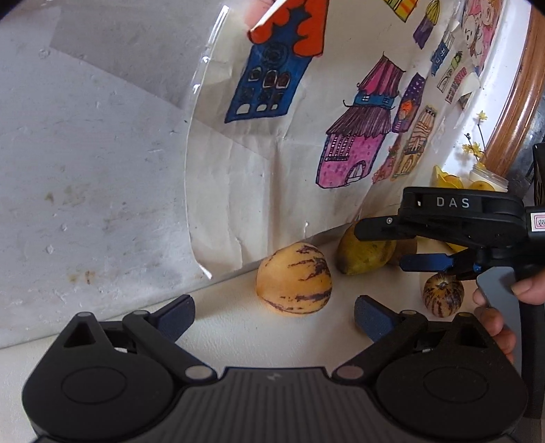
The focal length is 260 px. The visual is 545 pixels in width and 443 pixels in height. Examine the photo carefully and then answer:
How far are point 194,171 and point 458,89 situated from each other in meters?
0.38

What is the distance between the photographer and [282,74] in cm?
11.0

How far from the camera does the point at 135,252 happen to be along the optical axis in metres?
0.12

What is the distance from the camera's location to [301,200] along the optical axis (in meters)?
0.18

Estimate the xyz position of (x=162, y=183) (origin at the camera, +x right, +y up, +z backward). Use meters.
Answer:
(-0.051, 0.018, -0.112)

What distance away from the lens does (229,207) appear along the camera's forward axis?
0.13 meters

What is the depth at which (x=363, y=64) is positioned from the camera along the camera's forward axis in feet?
0.43

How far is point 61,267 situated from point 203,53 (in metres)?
0.12

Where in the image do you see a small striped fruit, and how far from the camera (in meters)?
(443, 295), 0.214 meters

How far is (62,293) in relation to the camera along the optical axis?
0.10 meters

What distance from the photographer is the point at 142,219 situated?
11.5cm

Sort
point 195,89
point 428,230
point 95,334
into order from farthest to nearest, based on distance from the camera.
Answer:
point 428,230 > point 195,89 > point 95,334

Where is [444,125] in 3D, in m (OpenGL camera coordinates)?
(0.279, 0.160, -0.329)

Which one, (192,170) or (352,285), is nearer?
(192,170)

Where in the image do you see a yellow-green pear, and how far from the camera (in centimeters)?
(363, 255), 22.6 centimeters

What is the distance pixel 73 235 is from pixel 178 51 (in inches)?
3.56

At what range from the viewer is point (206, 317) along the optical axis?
157 millimetres

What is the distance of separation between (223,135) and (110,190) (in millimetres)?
57

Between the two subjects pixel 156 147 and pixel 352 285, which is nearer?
pixel 156 147
